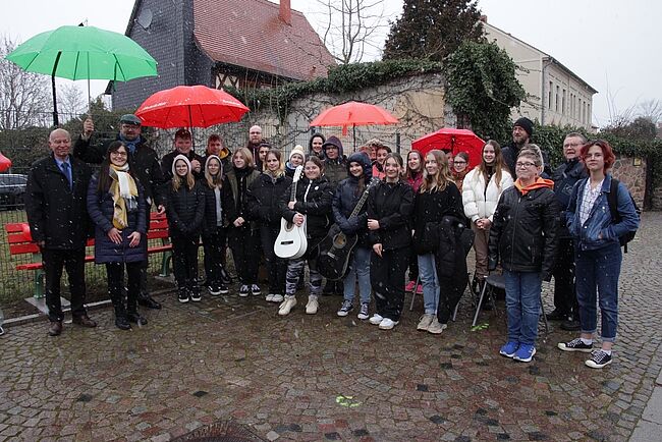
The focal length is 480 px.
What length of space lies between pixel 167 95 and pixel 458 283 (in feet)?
14.1

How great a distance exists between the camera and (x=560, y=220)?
464 cm

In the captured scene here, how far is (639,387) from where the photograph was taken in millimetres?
3977

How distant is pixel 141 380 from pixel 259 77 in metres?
22.0

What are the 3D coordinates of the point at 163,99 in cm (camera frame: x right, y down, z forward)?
(-215, -156, 616)

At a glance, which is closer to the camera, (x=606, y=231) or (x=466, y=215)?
(x=606, y=231)

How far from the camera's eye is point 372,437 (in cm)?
321

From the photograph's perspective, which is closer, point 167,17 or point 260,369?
point 260,369

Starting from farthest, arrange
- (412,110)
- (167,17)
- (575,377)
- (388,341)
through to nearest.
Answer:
(167,17) > (412,110) > (388,341) > (575,377)

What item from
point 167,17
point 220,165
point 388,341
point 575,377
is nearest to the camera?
point 575,377

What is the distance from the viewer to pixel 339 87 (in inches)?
577

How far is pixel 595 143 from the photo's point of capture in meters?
4.25

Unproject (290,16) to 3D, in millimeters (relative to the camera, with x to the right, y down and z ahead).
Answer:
(-2509, -12735, 29953)

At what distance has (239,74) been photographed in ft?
78.8

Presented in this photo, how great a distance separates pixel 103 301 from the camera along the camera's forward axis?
6039 mm

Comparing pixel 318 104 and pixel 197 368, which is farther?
pixel 318 104

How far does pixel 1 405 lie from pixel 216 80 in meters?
21.5

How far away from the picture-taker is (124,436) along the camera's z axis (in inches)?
126

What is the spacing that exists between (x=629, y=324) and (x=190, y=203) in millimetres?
5357

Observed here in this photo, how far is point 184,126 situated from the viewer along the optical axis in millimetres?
6930

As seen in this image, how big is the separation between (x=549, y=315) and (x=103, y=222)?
5.12 m

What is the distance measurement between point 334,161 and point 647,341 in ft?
13.6

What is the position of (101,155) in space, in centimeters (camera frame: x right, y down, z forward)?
(-276, -79, 578)
